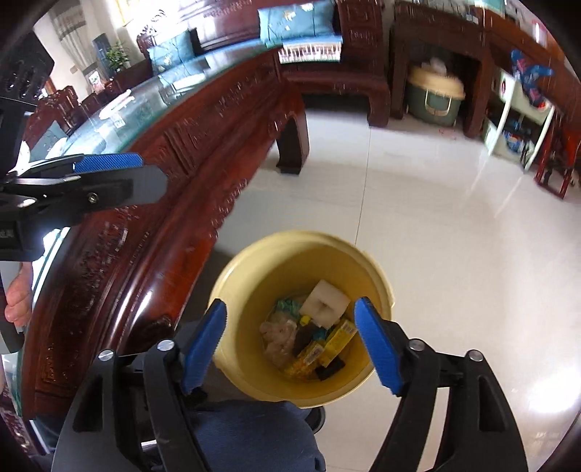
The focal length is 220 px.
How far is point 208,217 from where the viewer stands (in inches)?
15.04

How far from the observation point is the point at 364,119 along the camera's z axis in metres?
1.025

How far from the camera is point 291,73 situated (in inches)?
33.76

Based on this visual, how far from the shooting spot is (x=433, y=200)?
0.705 metres

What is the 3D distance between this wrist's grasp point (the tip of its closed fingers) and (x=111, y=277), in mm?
253

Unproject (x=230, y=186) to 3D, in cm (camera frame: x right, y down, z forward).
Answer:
(-11.5, -11.3, 42.3)

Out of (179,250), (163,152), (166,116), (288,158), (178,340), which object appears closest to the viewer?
(178,340)

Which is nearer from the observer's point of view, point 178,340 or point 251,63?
point 178,340

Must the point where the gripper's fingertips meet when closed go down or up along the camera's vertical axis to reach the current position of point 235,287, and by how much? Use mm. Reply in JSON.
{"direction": "down", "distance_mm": 42}

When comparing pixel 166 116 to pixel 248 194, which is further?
pixel 248 194

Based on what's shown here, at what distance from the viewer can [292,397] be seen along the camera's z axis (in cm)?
27.7

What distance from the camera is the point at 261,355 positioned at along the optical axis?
0.456 m

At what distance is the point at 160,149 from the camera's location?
0.877 feet

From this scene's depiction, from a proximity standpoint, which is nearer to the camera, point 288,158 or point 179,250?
point 179,250

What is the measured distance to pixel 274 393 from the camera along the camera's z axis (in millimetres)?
285

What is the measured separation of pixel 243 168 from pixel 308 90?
74.5 centimetres

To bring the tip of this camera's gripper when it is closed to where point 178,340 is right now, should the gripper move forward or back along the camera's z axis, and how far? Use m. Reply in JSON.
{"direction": "back", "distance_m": 0.055}

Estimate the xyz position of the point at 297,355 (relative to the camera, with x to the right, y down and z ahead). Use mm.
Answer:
(21, 263, 480)

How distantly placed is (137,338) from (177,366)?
28.7 cm

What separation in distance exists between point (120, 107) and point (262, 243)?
1.908ft

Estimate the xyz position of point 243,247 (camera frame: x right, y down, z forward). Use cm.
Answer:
(-15.0, 1.2, 72.1)

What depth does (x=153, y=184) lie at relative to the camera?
0.308ft

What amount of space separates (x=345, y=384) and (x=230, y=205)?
381 millimetres

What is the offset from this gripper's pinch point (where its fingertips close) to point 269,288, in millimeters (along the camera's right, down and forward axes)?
(-45, 64, 367)

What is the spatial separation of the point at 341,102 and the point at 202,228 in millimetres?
1249

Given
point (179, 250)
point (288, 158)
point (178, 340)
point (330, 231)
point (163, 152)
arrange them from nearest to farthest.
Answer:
point (178, 340)
point (163, 152)
point (179, 250)
point (330, 231)
point (288, 158)

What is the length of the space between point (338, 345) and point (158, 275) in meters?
0.406
